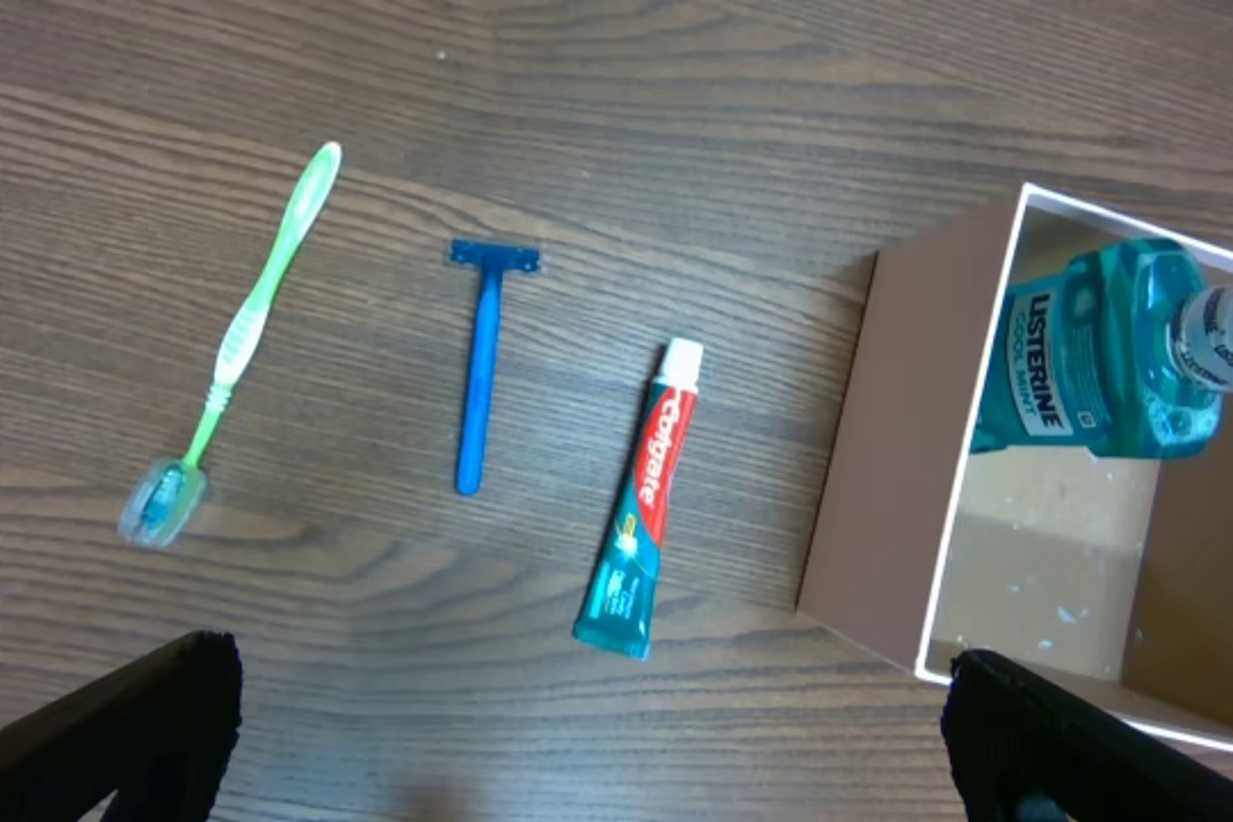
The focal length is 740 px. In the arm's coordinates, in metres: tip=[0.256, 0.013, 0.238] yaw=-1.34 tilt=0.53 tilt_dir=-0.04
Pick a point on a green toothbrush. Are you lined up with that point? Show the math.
Green toothbrush: pixel (163, 503)
Going straight down, the gripper lands at: (500, 514)
Gap right in the image ~ -0.137 m
Gap up in the image ~ 0.007 m
Image right, in the arm's axes = (cos(yaw), sin(yaw)) = (cos(-1.34), sin(-1.34)) = (0.229, -0.973)
Image up, in the arm's axes = (-sin(yaw), cos(yaw)) = (0.973, 0.229)
Move = gap right * image right + gap up * image up = -0.137 * (0.229, -0.973) + 0.007 * (0.973, 0.229) = (-0.025, 0.135) m
New position = tip + move = (0.256, 0.013) + (-0.025, 0.135) = (0.231, 0.148) m
Distance to move = sqrt((-0.025)**2 + 0.135**2) = 0.137 m
Lined up (within 0.02 m)? 0.137 >= 0.02, so no
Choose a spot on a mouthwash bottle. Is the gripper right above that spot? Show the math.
Mouthwash bottle: pixel (1126, 343)
Going straight down, the gripper lands at: (500, 514)
Gap right in the image ~ 0.198 m
Gap up in the image ~ 0.068 m
Image right, in the arm's axes = (cos(yaw), sin(yaw)) = (cos(-1.34), sin(-1.34)) = (0.229, -0.973)
Image up, in the arm's axes = (-sin(yaw), cos(yaw)) = (0.973, 0.229)
Move = gap right * image right + gap up * image up = 0.198 * (0.229, -0.973) + 0.068 * (0.973, 0.229) = (0.112, -0.177) m
New position = tip + move = (0.256, 0.013) + (0.112, -0.177) = (0.368, -0.164) m
Distance to move = sqrt(0.112**2 + (-0.177)**2) = 0.209 m
Lined up (within 0.02 m)? 0.209 >= 0.02, so no
